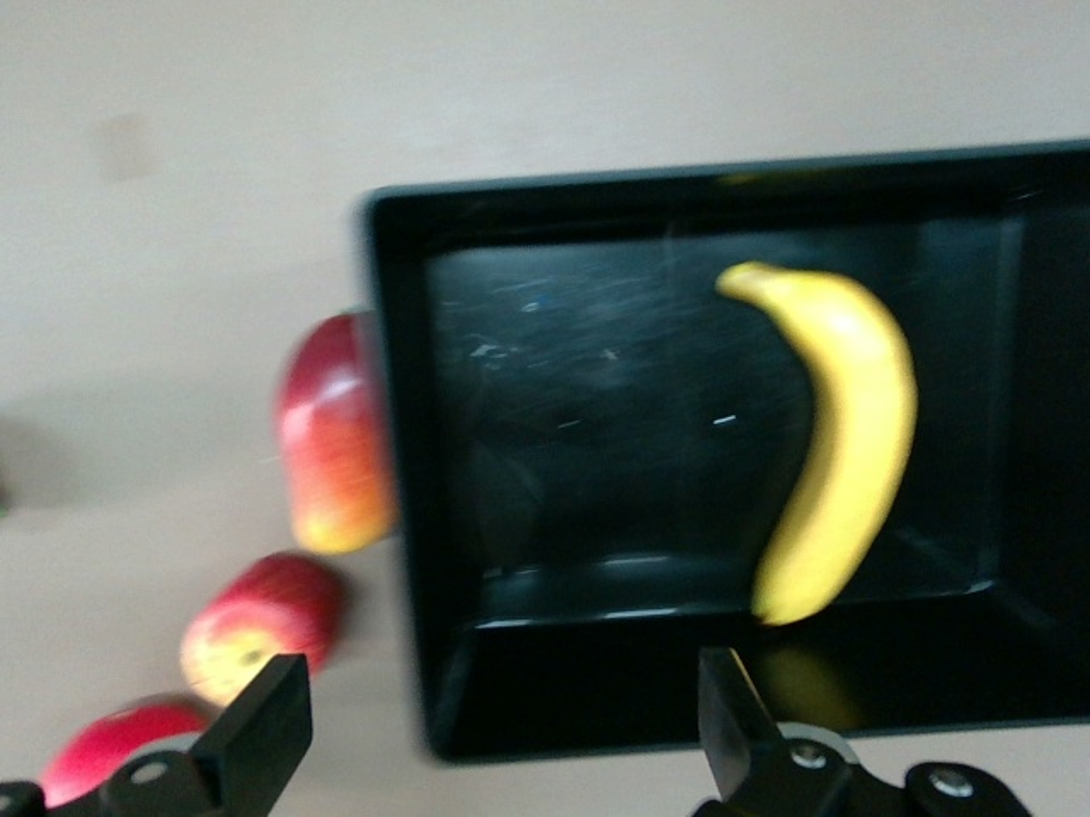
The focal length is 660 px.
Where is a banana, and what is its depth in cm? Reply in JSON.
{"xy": [842, 331], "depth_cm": 31.1}
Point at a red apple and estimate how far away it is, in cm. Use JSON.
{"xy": [96, 753], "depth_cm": 33.4}
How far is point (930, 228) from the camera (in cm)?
33.4
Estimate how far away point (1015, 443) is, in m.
0.347
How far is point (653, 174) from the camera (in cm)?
23.8
